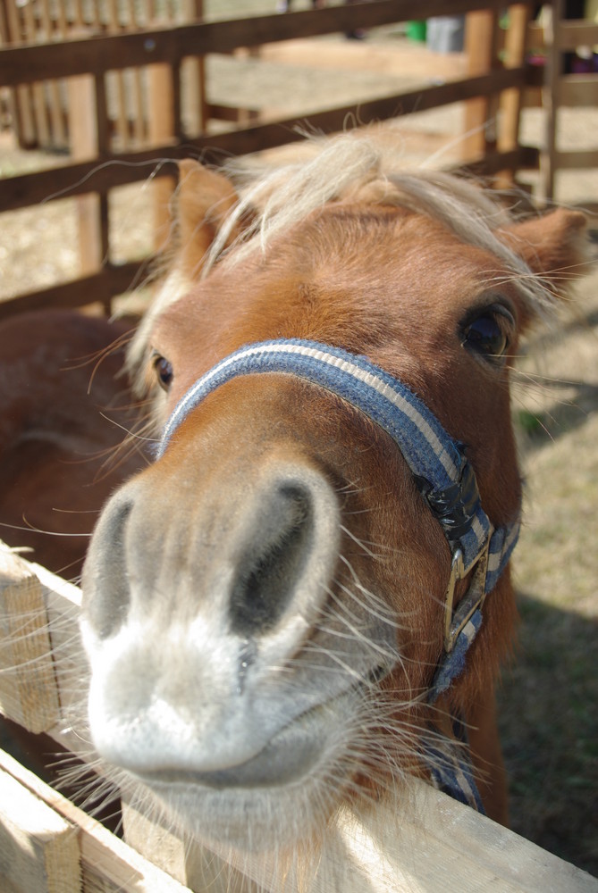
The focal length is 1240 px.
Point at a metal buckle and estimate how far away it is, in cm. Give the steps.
Pixel: (469, 596)
Edges: (445, 652), (491, 528)
Size in the image = √((491 - 445)² + (652 - 528)²) = 132 px
Real size ≈ 5.7 cm
Depth = focal length × real size / size in the image = 1240 × 5.7 / 132 = 53.5 cm
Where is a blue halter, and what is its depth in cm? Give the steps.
Pixel: (418, 454)
Edges: (279, 343), (493, 586)
Size in the image = √((493 - 279)² + (586 - 343)²) = 324 px
Real size ≈ 12.9 cm
Depth = focal length × real size / size in the image = 1240 × 12.9 / 324 = 49.4 cm
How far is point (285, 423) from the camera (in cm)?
44.2
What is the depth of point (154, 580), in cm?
41.0
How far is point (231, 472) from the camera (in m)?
0.419
